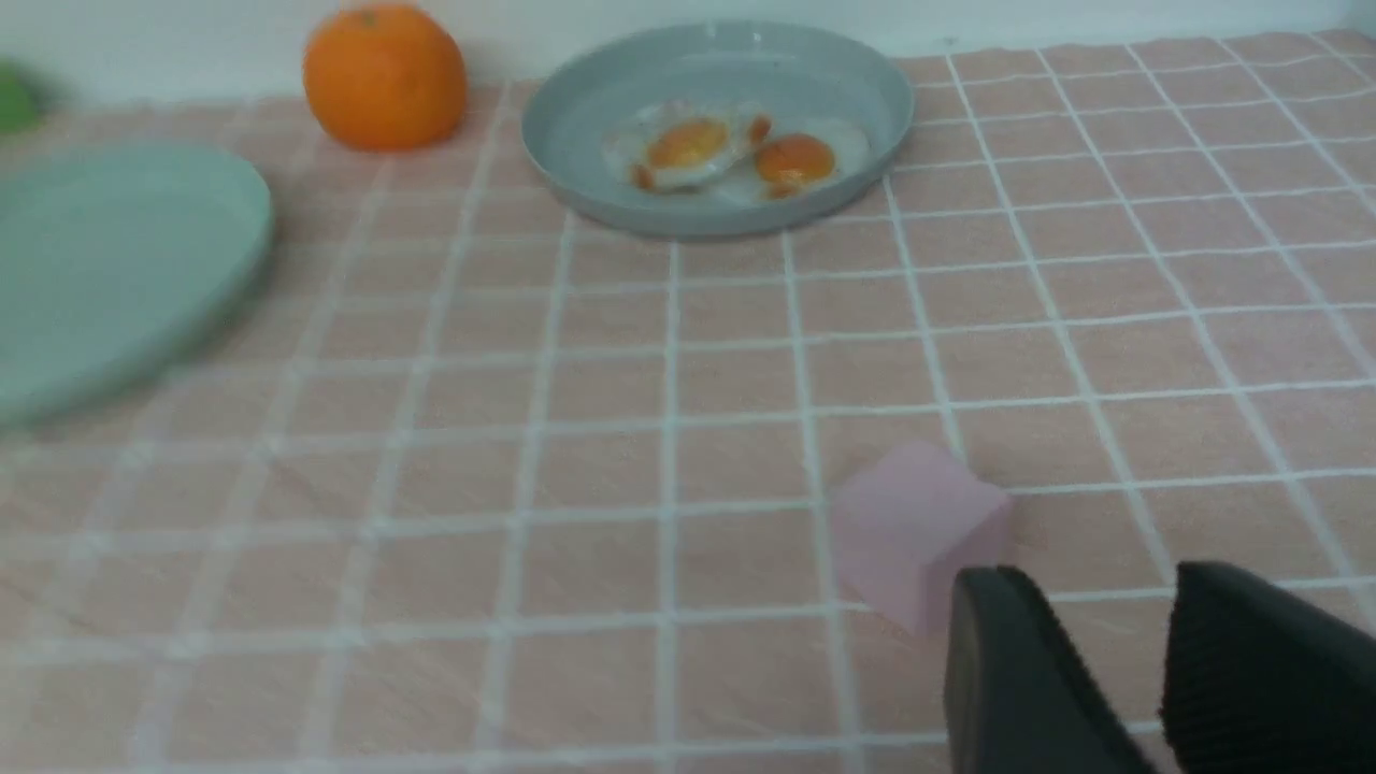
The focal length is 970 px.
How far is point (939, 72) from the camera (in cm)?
52.5
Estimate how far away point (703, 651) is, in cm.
27.7
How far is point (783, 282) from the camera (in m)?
0.401
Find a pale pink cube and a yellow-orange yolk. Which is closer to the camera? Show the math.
Pale pink cube: pixel (919, 517), depth: about 25.9 cm
Yellow-orange yolk: pixel (690, 143), depth: about 46.3 cm
Depths: 25.9 < 46.3
Answer: pale pink cube
